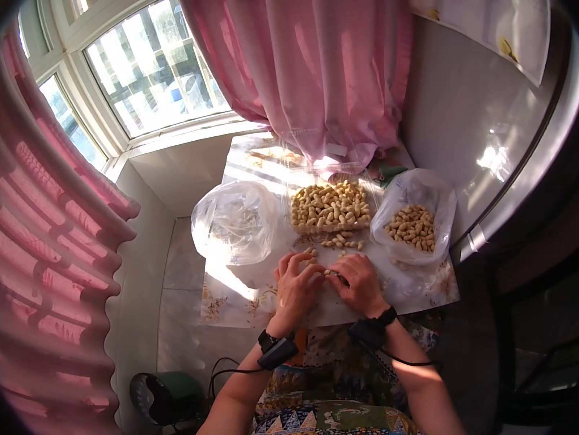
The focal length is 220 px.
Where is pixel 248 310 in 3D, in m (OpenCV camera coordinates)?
(-0.086, 0.197, 0.436)

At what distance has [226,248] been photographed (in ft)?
1.70

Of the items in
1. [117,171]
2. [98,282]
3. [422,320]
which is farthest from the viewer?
[117,171]

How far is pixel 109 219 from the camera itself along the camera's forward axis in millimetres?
632

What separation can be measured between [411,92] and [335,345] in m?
0.77

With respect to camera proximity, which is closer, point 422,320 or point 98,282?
point 422,320

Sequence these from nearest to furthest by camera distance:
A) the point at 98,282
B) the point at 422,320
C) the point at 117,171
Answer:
1. the point at 422,320
2. the point at 98,282
3. the point at 117,171

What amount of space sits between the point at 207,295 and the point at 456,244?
60.2 cm

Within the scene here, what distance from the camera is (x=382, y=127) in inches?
24.89

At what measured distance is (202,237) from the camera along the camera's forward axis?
476mm

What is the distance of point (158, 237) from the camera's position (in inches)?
41.16

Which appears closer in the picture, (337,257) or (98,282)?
(337,257)

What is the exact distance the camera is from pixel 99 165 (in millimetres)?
766

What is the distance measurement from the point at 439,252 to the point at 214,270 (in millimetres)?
514

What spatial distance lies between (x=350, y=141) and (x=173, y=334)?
3.897 feet

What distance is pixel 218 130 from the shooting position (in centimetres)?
81.2

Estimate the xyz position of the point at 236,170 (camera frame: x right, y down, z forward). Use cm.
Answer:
(-16.1, -14.1, 65.4)

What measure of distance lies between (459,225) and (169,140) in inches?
42.54

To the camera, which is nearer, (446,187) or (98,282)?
(446,187)

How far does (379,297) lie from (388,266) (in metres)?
0.09

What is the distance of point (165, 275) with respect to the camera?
1.06 m

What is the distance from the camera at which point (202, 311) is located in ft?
1.45

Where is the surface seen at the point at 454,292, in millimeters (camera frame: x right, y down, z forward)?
(384, 177, 389)
